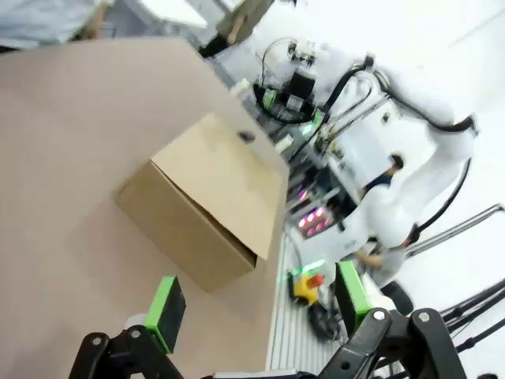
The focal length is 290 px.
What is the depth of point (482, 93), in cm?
315.4
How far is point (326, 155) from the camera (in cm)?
261.6
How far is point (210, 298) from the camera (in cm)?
37.5
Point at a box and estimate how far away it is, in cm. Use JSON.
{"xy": [206, 197], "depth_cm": 33.5}
